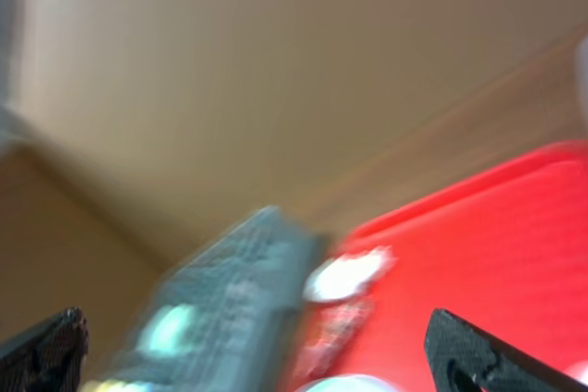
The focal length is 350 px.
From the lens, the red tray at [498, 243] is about 30.4 cm away.
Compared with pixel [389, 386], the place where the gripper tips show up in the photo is higher.
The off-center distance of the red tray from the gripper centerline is 20.8 cm right.
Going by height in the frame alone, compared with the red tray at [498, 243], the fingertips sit lower.
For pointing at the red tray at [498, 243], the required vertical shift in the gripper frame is down.
